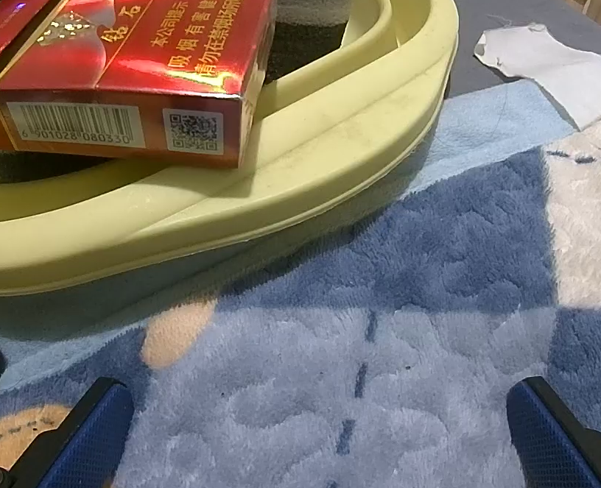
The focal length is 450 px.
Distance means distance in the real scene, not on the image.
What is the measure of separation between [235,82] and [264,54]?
0.03 metres

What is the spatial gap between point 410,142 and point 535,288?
0.05 metres

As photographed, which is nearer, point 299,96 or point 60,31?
point 60,31

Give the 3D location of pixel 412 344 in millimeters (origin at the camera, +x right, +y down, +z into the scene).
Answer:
(28, 25, 111)

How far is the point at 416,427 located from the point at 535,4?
279mm

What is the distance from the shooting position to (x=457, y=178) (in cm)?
14.0

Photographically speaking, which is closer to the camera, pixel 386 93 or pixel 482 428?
pixel 482 428

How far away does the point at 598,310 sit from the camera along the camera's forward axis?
11.1cm

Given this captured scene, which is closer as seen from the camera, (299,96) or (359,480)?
(359,480)

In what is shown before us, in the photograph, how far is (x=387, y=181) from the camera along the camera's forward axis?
0.14 metres

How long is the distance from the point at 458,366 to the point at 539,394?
2.2 centimetres

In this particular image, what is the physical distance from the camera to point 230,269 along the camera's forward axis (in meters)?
0.12

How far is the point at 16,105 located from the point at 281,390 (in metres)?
0.09

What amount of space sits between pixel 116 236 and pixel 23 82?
0.139 ft

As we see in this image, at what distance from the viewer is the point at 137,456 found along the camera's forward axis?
0.319 feet

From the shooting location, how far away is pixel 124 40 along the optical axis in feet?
0.31

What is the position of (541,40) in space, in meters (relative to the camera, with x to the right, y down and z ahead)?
(0.124, -0.108, 0.199)

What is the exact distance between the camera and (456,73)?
178mm

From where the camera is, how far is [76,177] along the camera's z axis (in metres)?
0.11

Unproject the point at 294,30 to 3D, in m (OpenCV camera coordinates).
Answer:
(-0.003, -0.073, 0.146)

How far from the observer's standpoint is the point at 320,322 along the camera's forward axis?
11.5 centimetres
